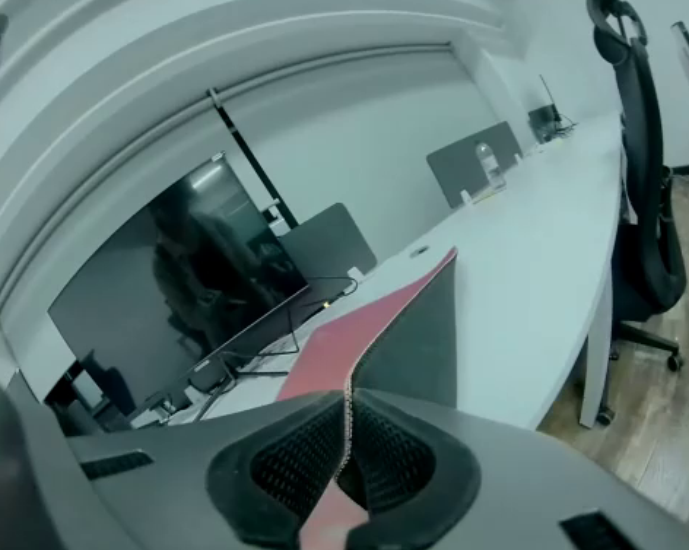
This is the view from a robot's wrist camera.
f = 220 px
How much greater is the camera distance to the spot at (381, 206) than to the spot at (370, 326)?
Around 588mm.

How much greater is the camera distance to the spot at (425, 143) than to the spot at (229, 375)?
Around 565mm.

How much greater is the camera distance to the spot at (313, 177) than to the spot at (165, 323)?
Around 513mm.

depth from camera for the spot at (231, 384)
Around 514mm.

